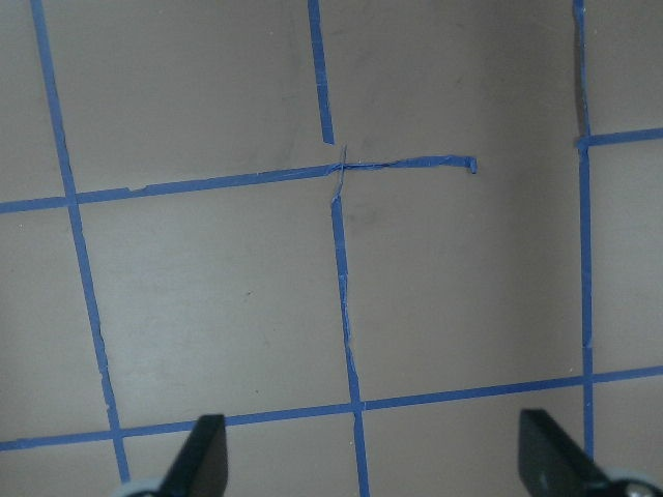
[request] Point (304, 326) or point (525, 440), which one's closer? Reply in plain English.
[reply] Point (525, 440) is nearer the lens.
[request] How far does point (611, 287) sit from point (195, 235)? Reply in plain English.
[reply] 40.8 cm
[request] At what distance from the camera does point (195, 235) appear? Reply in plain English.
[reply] Estimated at 45.4 cm.
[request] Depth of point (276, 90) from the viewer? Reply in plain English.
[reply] Roughly 43.4 cm from the viewpoint.
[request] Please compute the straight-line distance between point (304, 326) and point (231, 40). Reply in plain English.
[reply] Close to 27.2 cm.
